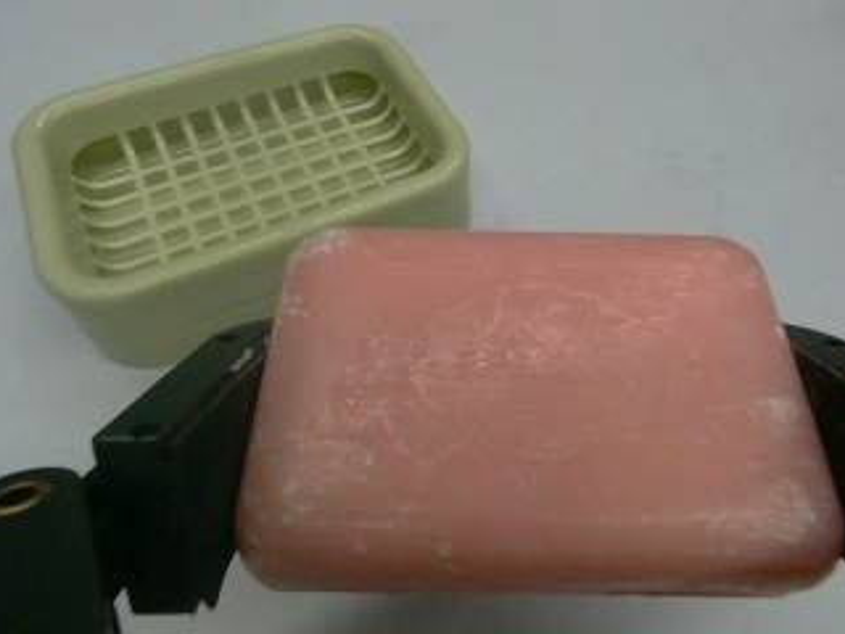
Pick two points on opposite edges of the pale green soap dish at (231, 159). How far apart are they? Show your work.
Actual size ≈ 12.1 cm
Edges: (36, 266), (427, 85)
Size in pixels = sqrt((427 - 36)^2 + (266 - 85)^2) = 431 px
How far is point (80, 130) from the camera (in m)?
0.176
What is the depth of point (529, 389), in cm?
7.4
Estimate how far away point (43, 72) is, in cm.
22.8
